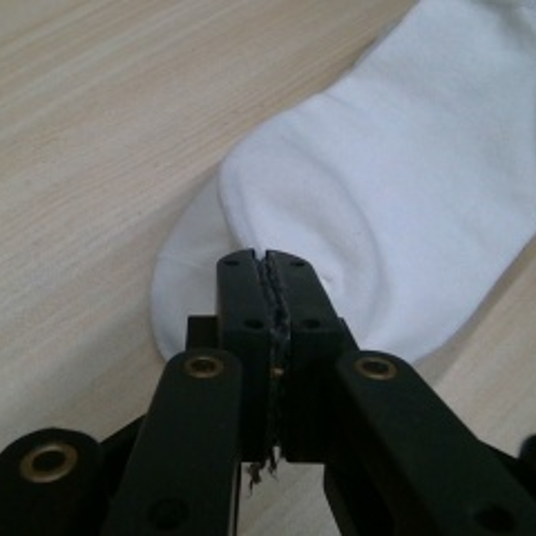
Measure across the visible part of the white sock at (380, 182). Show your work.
Real size ≈ 7.7 cm
Edges: (295, 109), (495, 281)
Size in pixels = √((495 - 295)² + (281 - 109)²) = 264 px
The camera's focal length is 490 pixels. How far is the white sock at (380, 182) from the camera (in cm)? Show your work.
Distance from the camera = focal length · real size / size in pixels = 490 · 7.7 / 264 = 14.3 cm
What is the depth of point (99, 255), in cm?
14.7
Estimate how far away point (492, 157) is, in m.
0.159
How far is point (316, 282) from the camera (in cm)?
9.0
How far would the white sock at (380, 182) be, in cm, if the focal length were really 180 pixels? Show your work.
Distance from the camera = focal length · real size / size in pixels = 180 · 7.7 / 264 = 5.2 cm
